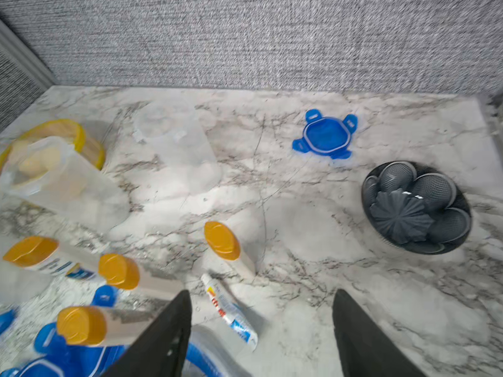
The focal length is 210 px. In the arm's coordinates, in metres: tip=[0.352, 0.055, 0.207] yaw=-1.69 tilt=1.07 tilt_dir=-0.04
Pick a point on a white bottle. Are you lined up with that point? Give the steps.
White bottle: pixel (125, 274)
Where the gripper would land if it went straight down: (287, 326)
Error right in the picture ≈ -0.144 m
Error up in the picture ≈ 0.032 m
Picture right, in the arm's axes = (cos(yaw), sin(yaw)) = (cos(-1.69), sin(-1.69)) = (-0.119, -0.993)
Picture up, in the arm's axes = (-sin(yaw), cos(yaw)) = (0.993, -0.119)
Move = error right × picture right + error up × picture up = -0.144 × (-0.119, -0.993) + 0.032 × (0.993, -0.119) = (0.049, 0.139) m
Target = tip + move = (0.352, 0.055) + (0.049, 0.139) = (0.401, 0.194) m
Length of the move = √(0.049² + 0.139²) = 0.147 m
Lined up (within 0.02 m)? 0.147 ≥ 0.02, so no
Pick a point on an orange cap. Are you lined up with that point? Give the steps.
Orange cap: pixel (221, 240)
Where the gripper would land if it went straight down: (287, 326)
Error right in the picture ≈ -0.052 m
Error up in the picture ≈ 0.058 m
Picture right, in the arm's axes = (cos(yaw), sin(yaw)) = (cos(-1.69), sin(-1.69)) = (-0.119, -0.993)
Picture up, in the arm's axes = (-sin(yaw), cos(yaw)) = (0.993, -0.119)
Move = error right × picture right + error up × picture up = -0.052 × (-0.119, -0.993) + 0.058 × (0.993, -0.119) = (0.064, 0.045) m
Target = tip + move = (0.352, 0.055) + (0.064, 0.045) = (0.416, 0.100) m
Length of the move = √(0.064² + 0.045²) = 0.078 m
Lined up (within 0.02 m)? 0.078 ≥ 0.02, so no
